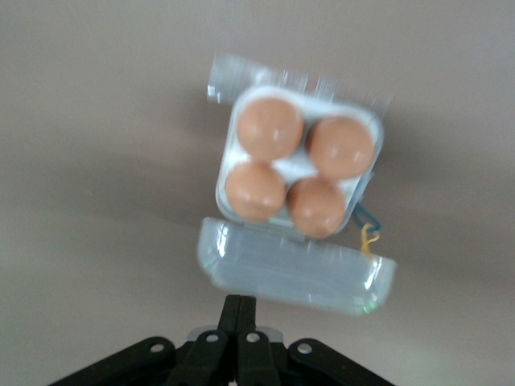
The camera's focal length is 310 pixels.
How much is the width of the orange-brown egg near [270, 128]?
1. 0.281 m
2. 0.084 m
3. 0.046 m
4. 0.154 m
3.
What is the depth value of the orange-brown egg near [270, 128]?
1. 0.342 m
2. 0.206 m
2.
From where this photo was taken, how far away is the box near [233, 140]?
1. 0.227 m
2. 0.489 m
1.
